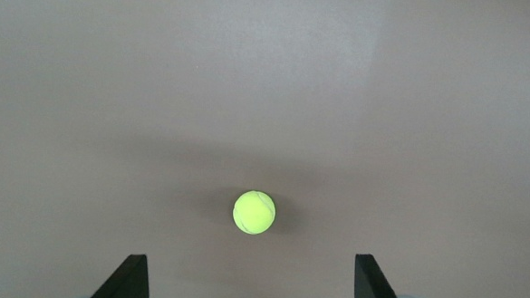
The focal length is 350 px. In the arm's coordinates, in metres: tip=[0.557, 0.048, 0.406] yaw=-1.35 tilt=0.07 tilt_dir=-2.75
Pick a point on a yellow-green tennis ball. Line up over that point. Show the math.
Yellow-green tennis ball: at (255, 210)
Spot straight below the gripper: (265, 130)
Gap right in the picture: about -0.016 m
Gap up in the picture: about -0.114 m
Picture right, in the arm's axes = (cos(yaw), sin(yaw)) = (cos(-1.35), sin(-1.35)) = (0.219, -0.976)
Picture up, in the arm's axes = (-sin(yaw), cos(yaw)) = (0.976, 0.219)
Move = gap right * picture right + gap up * picture up = -0.016 * (0.219, -0.976) + (-0.114) * (0.976, 0.219) = (-0.115, -0.009) m
Target = tip + move = (0.557, 0.048) + (-0.115, -0.009) = (0.442, 0.039) m
Distance to move = sqrt((-0.115)^2 + (-0.009)^2) = 0.115 m
Lined up before the move (within 0.02 m)? 0.115 >= 0.02, so no
